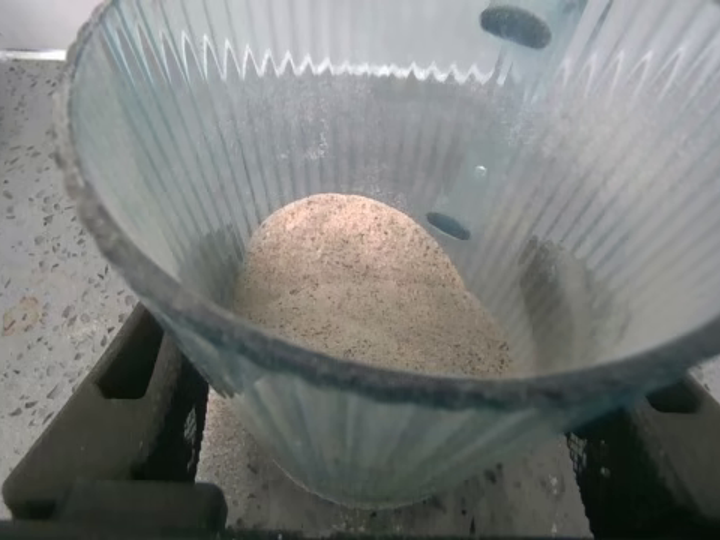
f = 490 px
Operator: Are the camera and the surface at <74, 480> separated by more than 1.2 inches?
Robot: Yes
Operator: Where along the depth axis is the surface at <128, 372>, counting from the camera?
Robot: 3.1 inches
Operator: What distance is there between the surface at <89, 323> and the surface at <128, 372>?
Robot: 3.3 inches
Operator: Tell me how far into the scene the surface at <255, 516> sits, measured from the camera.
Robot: 4.8 inches
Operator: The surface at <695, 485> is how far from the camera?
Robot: 2.7 inches
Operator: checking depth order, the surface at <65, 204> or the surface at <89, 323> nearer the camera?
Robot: The surface at <89, 323>
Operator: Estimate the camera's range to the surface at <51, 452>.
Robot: 2.5 inches
